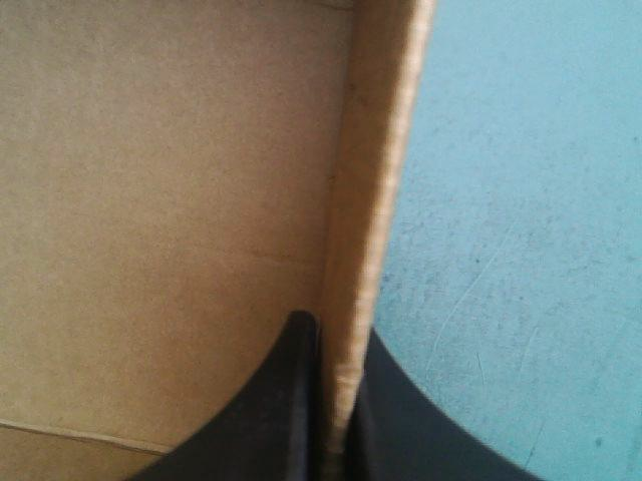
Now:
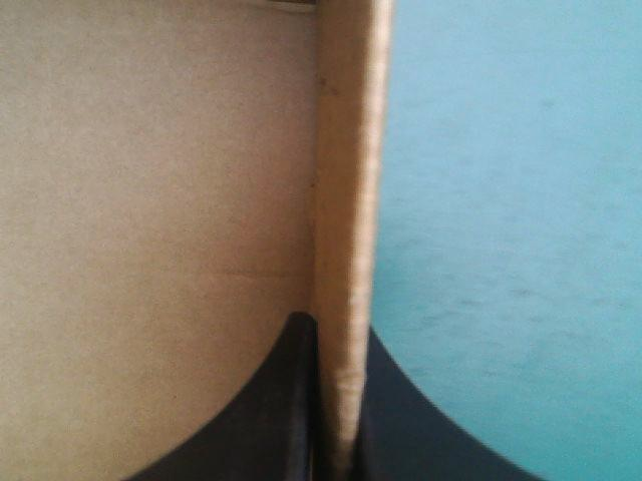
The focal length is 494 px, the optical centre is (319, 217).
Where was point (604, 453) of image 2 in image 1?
out of view
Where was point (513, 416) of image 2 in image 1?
[614, 341]
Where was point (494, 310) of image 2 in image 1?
[603, 268]
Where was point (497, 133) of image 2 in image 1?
[607, 156]
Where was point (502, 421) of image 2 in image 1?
[606, 344]
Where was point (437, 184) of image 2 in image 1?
[568, 184]
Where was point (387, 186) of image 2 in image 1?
[536, 182]
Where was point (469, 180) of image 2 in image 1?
[589, 183]
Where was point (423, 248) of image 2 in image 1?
[558, 223]
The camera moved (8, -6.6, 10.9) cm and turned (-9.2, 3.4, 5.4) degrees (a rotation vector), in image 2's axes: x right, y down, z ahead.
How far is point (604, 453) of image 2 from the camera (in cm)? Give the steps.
In image 1: out of view, so can't triangulate
Estimated depth: about 19.2 cm
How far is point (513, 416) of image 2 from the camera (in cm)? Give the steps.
In image 1: (614, 341)
Lens distortion: small
With the camera's turn undone = (614, 341) rotated by (9.2, -3.4, -5.4) degrees = (576, 232)
Parallax in y = 232 - 416 = -184 px
Pixels from centre = 232 - 217 = 15 px
Depth = (focal length * move down - pixels from centre * move ahead) / parallax = (494 * (-6.6) - 15 * 10.9) / (-184) = (-3260.4 - 163.5) / (-184) = -3423.9 / (-184) = 18.6 cm
